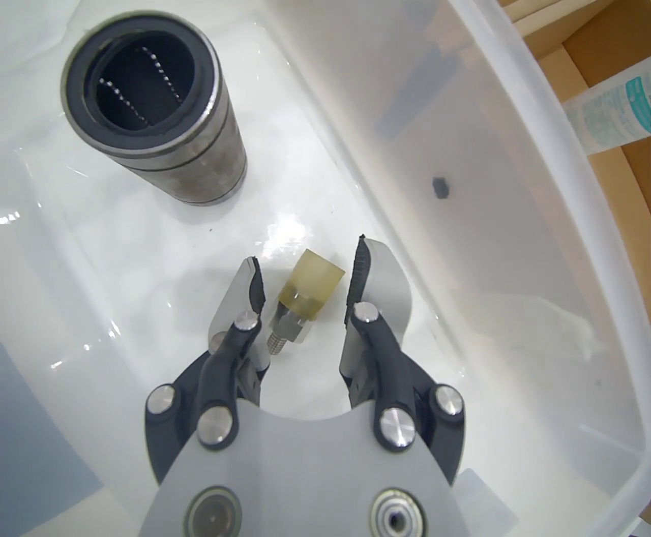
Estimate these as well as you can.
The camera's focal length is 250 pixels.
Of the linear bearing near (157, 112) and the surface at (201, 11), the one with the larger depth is the surface at (201, 11).
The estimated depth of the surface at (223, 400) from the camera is 6.2 cm.
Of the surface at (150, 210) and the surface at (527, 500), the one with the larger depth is the surface at (527, 500).
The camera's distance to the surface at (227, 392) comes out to 6.4 cm.
